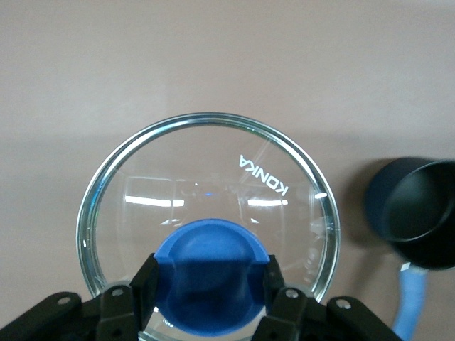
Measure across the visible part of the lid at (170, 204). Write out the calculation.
Actual size ≈ 16.1 cm
Opposite edges: (81, 203), (335, 207)
Size in pixels = √((335 − 81)² + (207 − 203)²) = 254 px
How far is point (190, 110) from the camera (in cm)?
45.8
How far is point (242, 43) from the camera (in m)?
0.439
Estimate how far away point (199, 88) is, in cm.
45.2
